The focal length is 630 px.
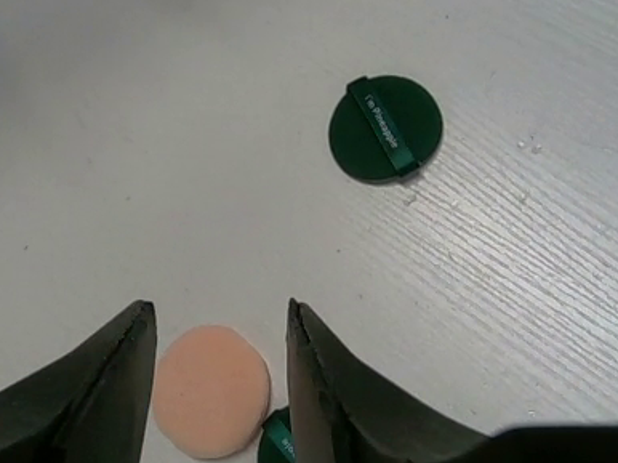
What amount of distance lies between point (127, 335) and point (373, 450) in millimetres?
64

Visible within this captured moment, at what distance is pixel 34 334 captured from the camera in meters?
0.33

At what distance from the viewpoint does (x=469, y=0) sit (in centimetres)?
30.6

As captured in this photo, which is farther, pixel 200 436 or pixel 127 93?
pixel 127 93

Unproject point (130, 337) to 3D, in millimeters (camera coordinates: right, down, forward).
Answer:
(-34, 20, 115)

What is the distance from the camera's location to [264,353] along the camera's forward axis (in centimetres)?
29.0

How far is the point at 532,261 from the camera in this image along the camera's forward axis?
26.6cm

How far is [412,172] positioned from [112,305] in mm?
166

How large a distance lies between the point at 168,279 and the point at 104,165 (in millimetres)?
83

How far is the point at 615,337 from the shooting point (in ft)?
0.82

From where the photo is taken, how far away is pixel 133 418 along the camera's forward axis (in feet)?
0.38

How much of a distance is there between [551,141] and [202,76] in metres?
0.18

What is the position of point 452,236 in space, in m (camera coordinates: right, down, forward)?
(0.061, 0.002, 0.279)

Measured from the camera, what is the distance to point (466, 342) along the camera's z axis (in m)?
0.27

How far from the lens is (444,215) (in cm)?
28.2

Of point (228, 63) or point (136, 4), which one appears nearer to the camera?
point (228, 63)

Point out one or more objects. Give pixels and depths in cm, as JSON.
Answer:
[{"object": "dark-green disc", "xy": [280, 458], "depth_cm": 26.8}, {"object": "peach disc", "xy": [210, 391], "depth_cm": 28.4}]

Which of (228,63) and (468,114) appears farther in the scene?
(228,63)
